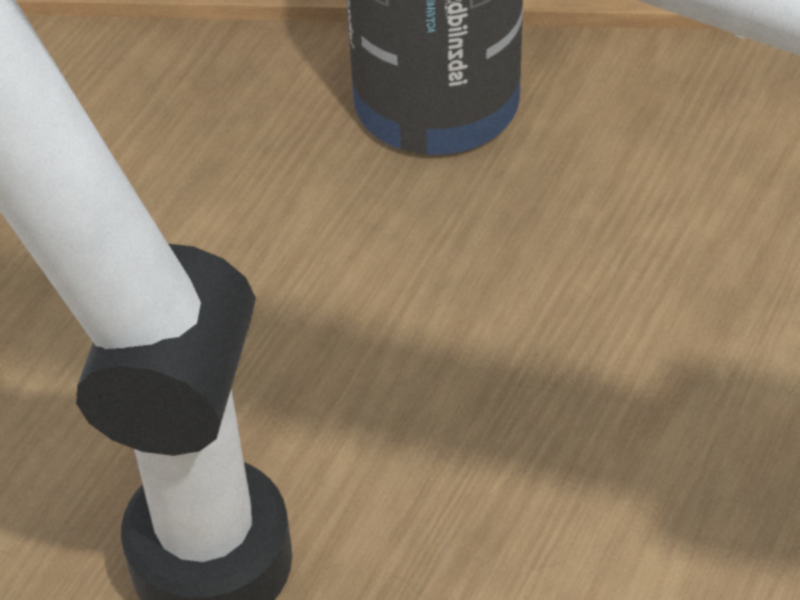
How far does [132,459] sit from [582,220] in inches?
9.84

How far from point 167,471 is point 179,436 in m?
0.040

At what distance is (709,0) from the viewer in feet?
1.454

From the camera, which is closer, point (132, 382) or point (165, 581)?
point (132, 382)

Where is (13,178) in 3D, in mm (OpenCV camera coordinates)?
(-120, -38, 556)

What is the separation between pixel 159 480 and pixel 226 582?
2.39 inches

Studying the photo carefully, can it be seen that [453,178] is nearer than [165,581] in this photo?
No

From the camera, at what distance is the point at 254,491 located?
740mm

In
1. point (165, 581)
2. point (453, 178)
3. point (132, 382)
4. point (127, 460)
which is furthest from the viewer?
point (453, 178)

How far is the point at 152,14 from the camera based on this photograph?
0.981 meters

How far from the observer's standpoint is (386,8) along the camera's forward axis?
2.742 ft

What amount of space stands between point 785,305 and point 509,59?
179mm

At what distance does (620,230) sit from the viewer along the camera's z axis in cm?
87.3

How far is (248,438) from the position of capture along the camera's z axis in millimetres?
800

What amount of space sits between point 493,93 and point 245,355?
7.15 inches

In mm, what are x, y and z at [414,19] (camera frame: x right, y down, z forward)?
(7, -131, 834)

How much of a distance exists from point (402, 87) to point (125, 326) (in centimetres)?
30.1

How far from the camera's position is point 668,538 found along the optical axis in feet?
2.496

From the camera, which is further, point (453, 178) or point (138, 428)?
point (453, 178)

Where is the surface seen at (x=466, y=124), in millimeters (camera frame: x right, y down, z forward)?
(33, -87, 889)

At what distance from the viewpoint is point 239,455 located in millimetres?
691

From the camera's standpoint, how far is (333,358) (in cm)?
82.8

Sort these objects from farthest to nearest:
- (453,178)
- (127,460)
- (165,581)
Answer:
(453,178), (127,460), (165,581)
